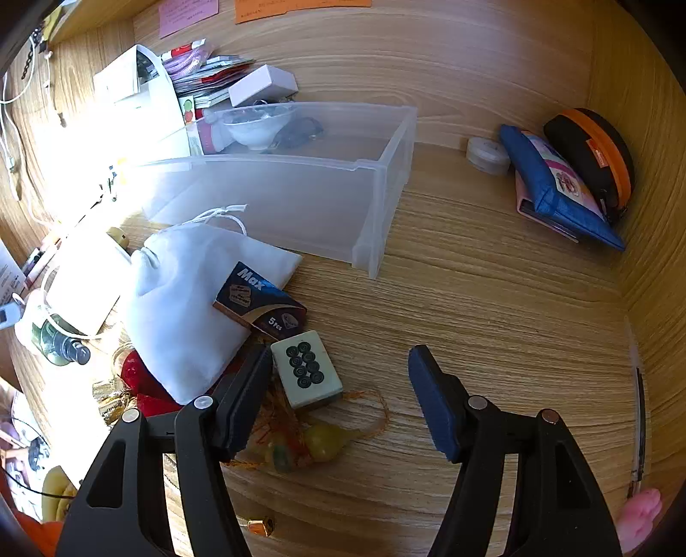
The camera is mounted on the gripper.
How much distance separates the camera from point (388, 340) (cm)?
Roughly 13.7 cm from the viewpoint.
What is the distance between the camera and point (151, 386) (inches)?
Its depth is about 3.8 in.
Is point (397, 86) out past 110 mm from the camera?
Yes.
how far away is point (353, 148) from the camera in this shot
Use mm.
About 249 mm from the camera.
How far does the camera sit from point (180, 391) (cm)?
I'd say 9.6 cm.
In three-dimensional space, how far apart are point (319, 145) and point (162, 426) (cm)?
approx 28.1 cm
